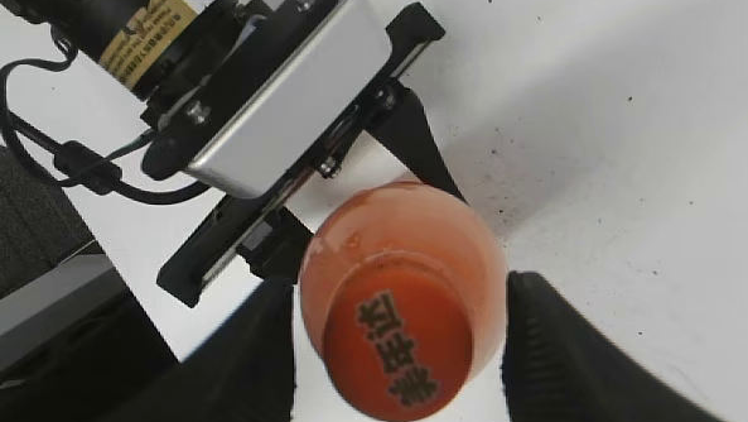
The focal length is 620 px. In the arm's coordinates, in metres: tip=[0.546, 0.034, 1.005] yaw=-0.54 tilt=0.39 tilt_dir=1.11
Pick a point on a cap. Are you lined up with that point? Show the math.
Cap: at (397, 343)
Spot straight below the gripper: (400, 324)
Error right in the picture ≈ -0.001 m
Error up in the picture ≈ -0.003 m
Picture right, in the arm's axes = (cos(yaw), sin(yaw)) = (cos(-0.54), sin(-0.54)) = (0.858, -0.514)
Picture up, in the arm's axes = (-sin(yaw), cos(yaw)) = (0.514, 0.858)
Move = error right * picture right + error up * picture up = -0.001 * (0.858, -0.514) + (-0.003) * (0.514, 0.858) = (-0.002, -0.002) m
New position = tip + move = (0.546, 0.034) + (-0.002, -0.002) = (0.544, 0.032) m
Distance to move = sqrt((-0.002)^2 + (-0.002)^2) = 0.003 m
Lined up (within 0.02 m)? 0.003 < 0.02, so yes
